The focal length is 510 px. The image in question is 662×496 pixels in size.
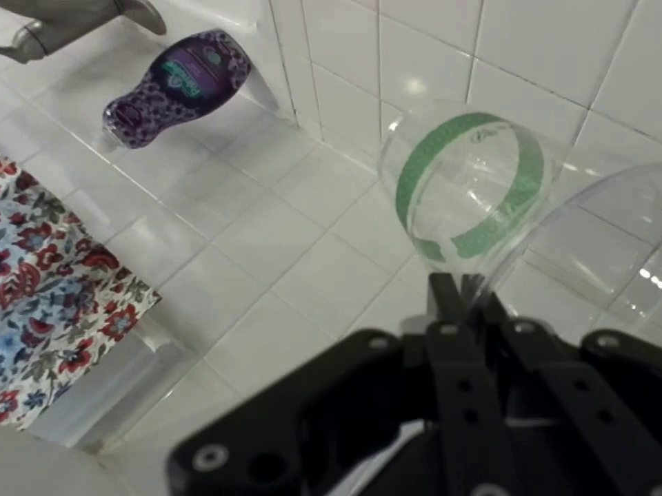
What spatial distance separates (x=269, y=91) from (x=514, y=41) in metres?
0.448

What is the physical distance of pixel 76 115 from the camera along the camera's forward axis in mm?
877

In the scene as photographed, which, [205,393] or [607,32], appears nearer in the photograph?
[607,32]

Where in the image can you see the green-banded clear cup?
[467,182]

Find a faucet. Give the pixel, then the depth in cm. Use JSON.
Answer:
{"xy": [61, 33], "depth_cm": 89.6}

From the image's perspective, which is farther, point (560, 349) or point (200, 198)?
point (200, 198)

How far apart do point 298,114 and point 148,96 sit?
0.684 feet

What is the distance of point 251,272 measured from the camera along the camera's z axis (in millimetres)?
669

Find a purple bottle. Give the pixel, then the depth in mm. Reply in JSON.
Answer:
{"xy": [181, 86], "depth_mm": 713}

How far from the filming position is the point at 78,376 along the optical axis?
1.855 feet

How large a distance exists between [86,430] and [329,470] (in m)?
0.557

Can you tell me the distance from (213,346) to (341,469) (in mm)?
533

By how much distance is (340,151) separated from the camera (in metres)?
0.763

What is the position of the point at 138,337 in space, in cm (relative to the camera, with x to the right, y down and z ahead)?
(-21.9, 10.3, 59.8)

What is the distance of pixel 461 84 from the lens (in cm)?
49.7

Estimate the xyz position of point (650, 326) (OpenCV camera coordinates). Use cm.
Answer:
(36.8, 9.0, 55.7)

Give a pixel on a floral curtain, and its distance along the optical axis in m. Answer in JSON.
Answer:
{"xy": [15, 289], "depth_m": 0.598}

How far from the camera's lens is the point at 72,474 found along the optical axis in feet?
1.578

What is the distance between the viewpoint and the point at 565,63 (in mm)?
400

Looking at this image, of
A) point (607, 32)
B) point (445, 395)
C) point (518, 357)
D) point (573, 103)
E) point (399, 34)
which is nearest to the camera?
point (445, 395)

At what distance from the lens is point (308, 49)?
2.078 ft
